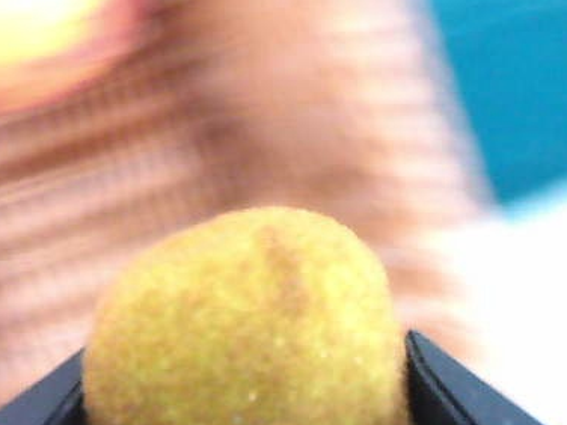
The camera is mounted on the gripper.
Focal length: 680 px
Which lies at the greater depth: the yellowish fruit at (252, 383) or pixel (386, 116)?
Pixel (386, 116)

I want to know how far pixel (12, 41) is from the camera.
Approx. 15.0 centimetres

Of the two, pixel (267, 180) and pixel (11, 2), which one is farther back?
Pixel (267, 180)

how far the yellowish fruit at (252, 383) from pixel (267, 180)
Approx. 13.1 centimetres

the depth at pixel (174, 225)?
Approx. 21.1 centimetres

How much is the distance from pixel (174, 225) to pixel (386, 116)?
Approx. 7.6 centimetres

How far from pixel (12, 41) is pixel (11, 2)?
Approx. 0.9 centimetres

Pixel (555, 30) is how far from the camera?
Approx. 24.7 centimetres

